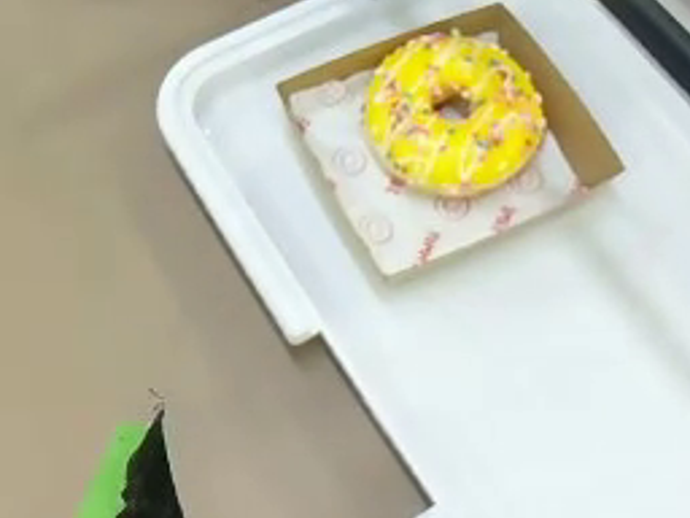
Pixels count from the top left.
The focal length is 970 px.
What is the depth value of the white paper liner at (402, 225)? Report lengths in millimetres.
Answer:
504 millimetres, roughly.
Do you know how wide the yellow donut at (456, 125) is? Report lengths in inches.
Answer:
Roughly 3.7 inches.
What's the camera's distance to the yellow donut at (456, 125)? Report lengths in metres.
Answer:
Its depth is about 0.502 metres.
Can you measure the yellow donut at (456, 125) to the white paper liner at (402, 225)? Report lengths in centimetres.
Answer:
The distance is about 5.9 centimetres.
